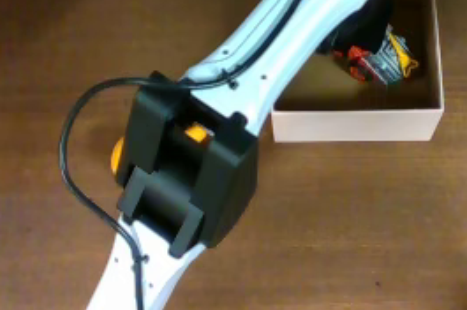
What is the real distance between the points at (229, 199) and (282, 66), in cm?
10.1
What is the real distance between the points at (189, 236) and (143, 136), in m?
0.083
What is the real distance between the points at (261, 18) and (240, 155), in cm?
11.1
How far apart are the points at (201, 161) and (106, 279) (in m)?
0.129
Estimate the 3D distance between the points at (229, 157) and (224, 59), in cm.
7.6
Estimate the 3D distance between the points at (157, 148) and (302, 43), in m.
0.128
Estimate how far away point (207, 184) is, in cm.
55.8
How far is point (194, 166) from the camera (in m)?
0.593
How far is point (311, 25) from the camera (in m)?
0.593
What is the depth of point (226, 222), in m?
0.589
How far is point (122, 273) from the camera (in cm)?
62.3
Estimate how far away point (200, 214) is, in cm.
58.2
